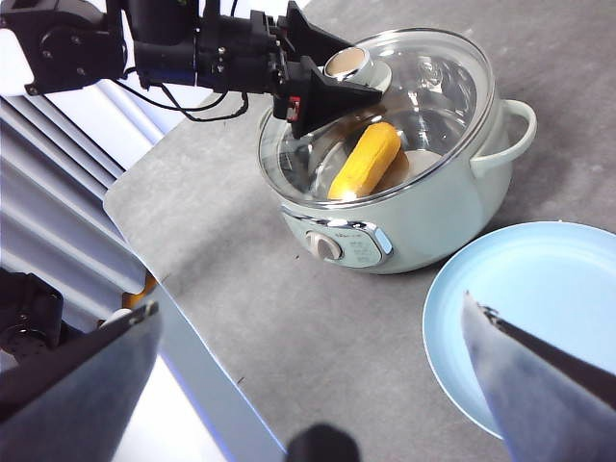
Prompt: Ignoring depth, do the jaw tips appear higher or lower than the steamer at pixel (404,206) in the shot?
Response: lower

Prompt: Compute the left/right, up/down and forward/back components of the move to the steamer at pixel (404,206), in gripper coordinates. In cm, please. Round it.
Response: 7 cm right, 4 cm down, 23 cm forward

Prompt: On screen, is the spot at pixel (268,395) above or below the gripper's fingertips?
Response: below

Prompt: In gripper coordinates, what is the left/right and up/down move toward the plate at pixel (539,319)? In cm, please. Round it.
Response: 19 cm right, 13 cm down

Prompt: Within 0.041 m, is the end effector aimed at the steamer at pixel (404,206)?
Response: no

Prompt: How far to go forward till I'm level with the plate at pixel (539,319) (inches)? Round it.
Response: 8 in

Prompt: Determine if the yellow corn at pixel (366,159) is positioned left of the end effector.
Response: no

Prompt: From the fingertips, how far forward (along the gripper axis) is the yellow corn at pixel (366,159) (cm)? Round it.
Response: 34 cm

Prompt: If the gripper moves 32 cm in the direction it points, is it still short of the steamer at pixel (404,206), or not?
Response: no

